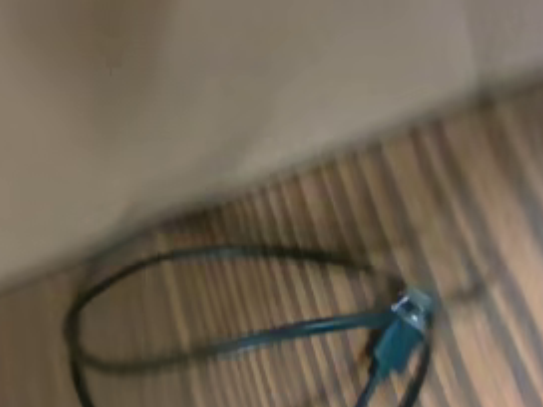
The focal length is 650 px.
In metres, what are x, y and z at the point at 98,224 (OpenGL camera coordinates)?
(-0.073, -0.009, -0.269)

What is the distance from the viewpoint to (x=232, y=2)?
17.2cm

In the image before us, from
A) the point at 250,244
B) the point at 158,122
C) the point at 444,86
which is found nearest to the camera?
the point at 158,122

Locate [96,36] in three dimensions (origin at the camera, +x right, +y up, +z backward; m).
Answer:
(-0.046, 0.044, -0.170)

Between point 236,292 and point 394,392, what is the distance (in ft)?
0.243

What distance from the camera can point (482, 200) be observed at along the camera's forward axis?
0.816ft

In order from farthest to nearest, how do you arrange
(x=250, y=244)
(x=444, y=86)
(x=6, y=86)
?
(x=250, y=244) → (x=444, y=86) → (x=6, y=86)

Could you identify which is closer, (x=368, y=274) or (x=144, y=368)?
(x=368, y=274)

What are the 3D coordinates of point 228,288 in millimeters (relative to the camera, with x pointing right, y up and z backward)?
(-19, -36, -272)

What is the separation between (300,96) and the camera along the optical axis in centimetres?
22.0

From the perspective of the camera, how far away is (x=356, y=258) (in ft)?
0.847

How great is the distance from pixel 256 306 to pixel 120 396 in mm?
74

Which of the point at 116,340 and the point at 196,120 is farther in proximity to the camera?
the point at 116,340

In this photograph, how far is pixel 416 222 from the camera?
25.4 centimetres

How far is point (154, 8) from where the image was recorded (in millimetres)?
167

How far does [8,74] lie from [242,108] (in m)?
0.076

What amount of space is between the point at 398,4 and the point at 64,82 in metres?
0.098

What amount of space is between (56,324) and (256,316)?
0.101 meters

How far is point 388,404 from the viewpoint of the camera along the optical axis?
0.241 m

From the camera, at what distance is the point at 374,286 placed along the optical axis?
253mm

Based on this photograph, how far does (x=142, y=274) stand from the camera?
11.32 inches

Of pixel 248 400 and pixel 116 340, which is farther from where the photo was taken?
pixel 116 340

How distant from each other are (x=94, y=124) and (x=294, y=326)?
11.4cm
